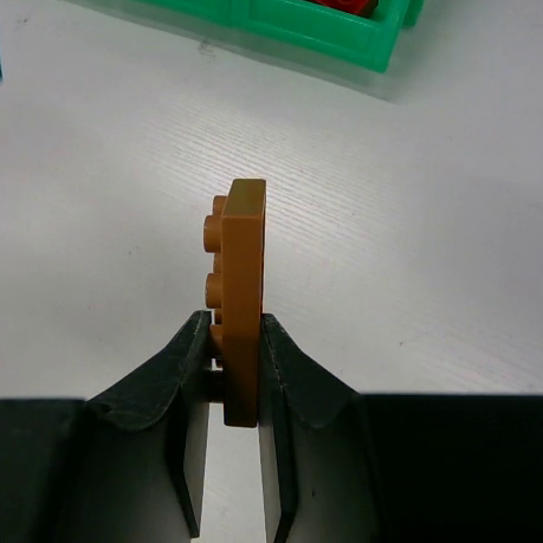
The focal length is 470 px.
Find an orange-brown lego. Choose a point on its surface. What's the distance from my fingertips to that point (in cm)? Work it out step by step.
Where the fingertips would meet: at (232, 322), depth ≈ 14.9 cm
Orange-brown lego: at (234, 228), depth ≈ 10.7 cm
Forward = object depth - fingertip depth = 10.7 - 14.9 = -4.2 cm
Right of the fingertips ≈ 0.0 cm
Down from the fingertips ≈ -2.7 cm
Distance = sqrt(forward^2 + right^2 + down^2) = sqrt((-4.2)^2 + 0.0^2 + (-2.7)^2) = 5.0 cm
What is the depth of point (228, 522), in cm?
29.8
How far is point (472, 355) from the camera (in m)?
0.279
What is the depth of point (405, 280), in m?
0.298
